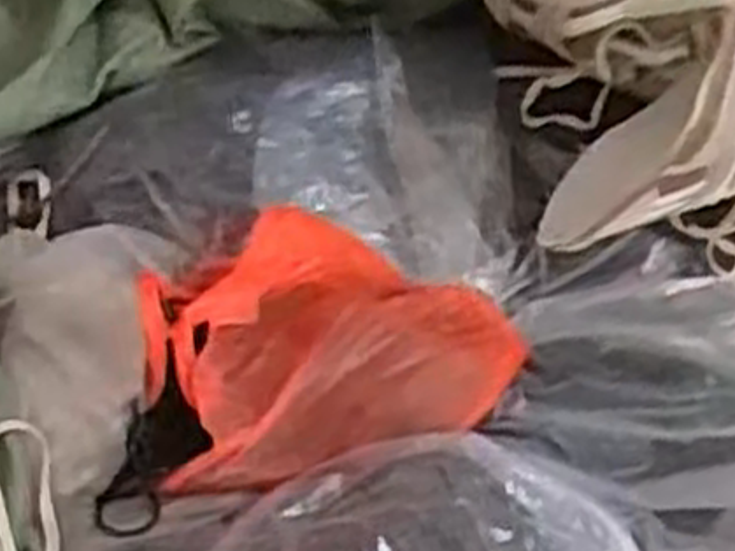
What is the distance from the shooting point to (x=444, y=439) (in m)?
0.873

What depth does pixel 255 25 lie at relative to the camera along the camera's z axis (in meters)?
1.216

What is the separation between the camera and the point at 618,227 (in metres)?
0.964

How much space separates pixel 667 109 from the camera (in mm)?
1058

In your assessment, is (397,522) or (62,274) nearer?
(397,522)

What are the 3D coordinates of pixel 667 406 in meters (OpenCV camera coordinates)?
(0.206, 0.090, 0.955)

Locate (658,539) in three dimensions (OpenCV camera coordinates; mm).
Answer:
(187, 171, 897)

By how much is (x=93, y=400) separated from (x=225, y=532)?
0.134m

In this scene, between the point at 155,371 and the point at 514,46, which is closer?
the point at 155,371

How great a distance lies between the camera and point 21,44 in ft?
3.671

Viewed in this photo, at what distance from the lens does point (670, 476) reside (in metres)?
0.938

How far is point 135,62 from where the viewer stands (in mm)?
1107

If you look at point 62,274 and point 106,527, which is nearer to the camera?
point 106,527

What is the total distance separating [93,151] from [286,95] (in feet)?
0.618

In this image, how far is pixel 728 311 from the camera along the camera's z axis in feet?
3.339

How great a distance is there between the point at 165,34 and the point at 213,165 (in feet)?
0.661

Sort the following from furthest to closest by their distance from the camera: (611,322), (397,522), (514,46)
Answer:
(514,46) → (611,322) → (397,522)

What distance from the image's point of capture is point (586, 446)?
95.3 centimetres

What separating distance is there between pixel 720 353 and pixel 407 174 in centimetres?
28.6

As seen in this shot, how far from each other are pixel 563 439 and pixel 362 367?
155 mm

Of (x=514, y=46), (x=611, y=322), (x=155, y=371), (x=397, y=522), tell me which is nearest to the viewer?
(x=397, y=522)

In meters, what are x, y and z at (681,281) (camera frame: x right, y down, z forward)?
(0.232, 0.004, 1.027)

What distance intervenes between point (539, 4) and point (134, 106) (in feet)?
1.095
